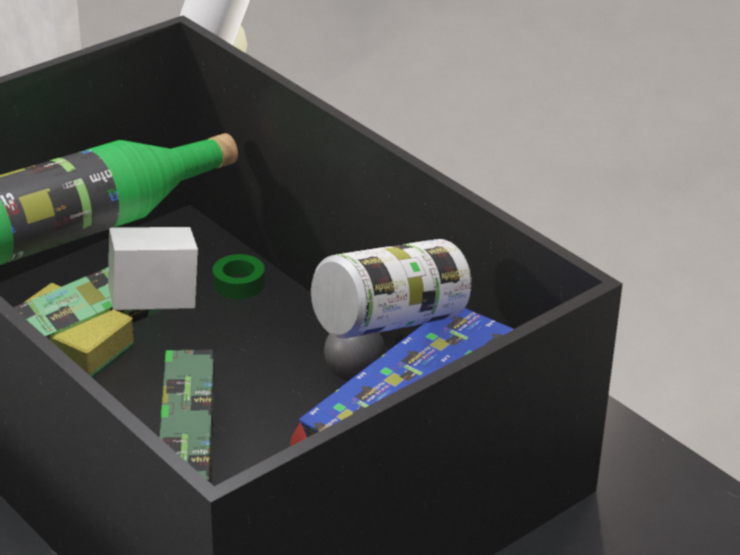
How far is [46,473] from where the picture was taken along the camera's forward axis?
4.402 feet

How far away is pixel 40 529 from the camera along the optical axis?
4.598ft

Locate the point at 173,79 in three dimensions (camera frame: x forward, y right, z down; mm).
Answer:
(1725, -200, -202)

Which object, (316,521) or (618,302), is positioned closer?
(316,521)

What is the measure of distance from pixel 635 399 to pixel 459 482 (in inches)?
53.27

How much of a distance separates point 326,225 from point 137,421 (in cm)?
47.5

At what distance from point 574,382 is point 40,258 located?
2.040ft

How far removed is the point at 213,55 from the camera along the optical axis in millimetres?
1672

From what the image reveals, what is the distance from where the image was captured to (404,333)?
62.54 inches

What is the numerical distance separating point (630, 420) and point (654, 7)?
7.701ft

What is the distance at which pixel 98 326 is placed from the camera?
1.582 meters

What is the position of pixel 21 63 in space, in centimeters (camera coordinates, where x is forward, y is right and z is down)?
(286.5, -58.8, -36.1)

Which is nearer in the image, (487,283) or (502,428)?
(502,428)

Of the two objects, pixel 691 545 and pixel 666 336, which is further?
pixel 666 336

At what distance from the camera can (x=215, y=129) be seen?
1.721 metres

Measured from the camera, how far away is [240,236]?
176.3 cm

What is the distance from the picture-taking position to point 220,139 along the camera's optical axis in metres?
1.652
